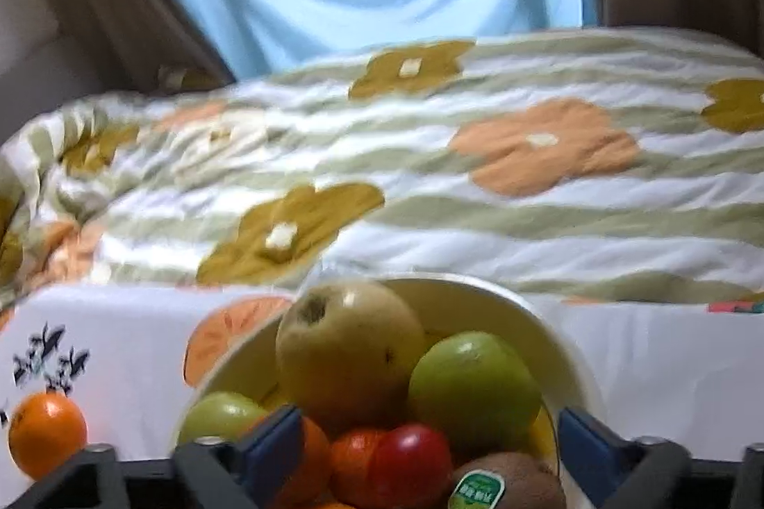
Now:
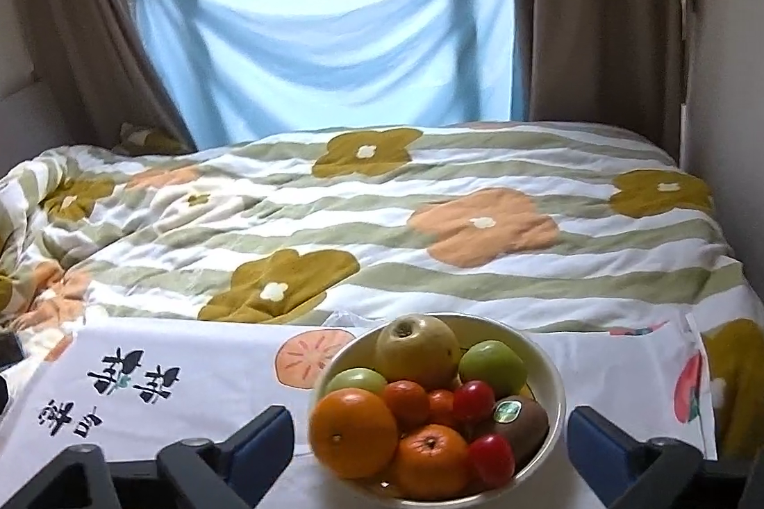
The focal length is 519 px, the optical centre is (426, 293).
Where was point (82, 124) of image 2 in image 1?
[115, 71]
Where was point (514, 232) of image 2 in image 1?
[581, 151]
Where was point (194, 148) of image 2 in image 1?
[233, 81]
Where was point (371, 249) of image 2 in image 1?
[401, 178]
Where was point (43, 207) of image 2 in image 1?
[62, 162]
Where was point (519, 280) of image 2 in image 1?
[585, 213]
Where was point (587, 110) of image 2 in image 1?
[669, 15]
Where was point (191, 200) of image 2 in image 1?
[212, 138]
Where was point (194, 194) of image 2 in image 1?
[217, 131]
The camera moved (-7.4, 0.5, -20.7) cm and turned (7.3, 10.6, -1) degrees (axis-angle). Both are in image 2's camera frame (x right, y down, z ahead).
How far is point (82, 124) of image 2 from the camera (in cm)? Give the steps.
In image 1: (115, 71)
Lens distortion: too large to triangulate
Depth by eye: about 159.5 cm
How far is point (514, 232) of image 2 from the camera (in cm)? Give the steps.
In image 1: (581, 151)
Lens distortion: too large to triangulate
Depth by eye: about 97.2 cm
